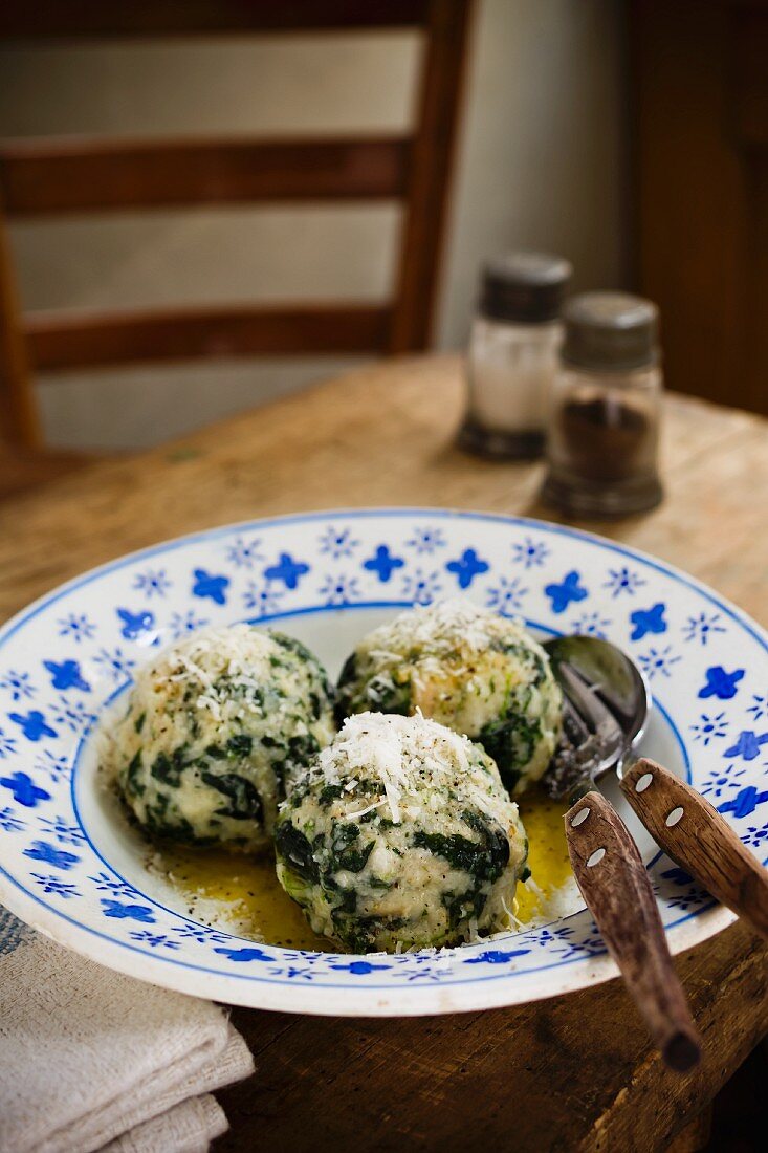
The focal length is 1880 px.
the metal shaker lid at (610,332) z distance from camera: 74.5 cm
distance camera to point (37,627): 62.3 cm
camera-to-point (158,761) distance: 55.8 cm
